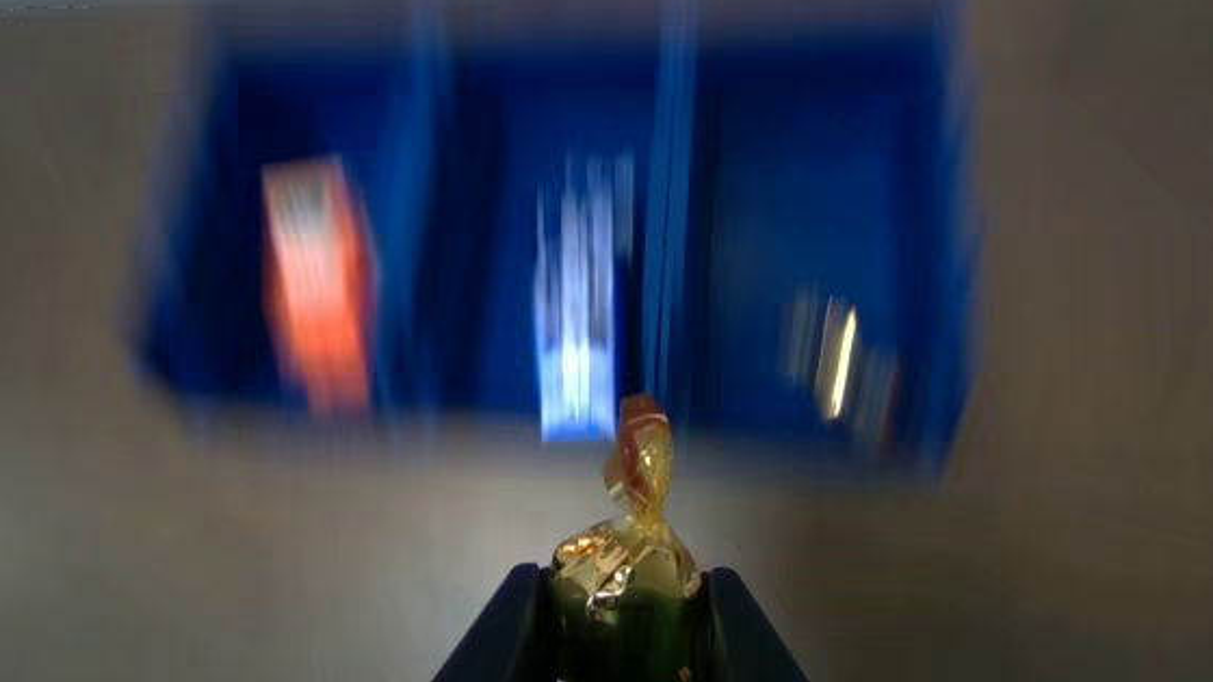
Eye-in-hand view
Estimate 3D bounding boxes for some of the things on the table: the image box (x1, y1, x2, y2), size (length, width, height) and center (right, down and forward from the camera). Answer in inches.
blue divided tray: [141, 32, 433, 409], [6.4, 4.3, 2.5], [-4.6, -2.1, 12.1] in

